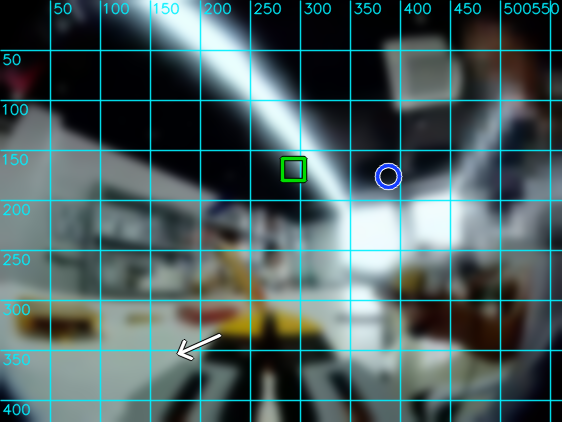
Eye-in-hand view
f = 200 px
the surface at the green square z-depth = 3.83 metres
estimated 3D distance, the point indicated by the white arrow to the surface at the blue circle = 4.82 metres
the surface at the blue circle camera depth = 4.12 metres
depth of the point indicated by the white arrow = 0.30 metres
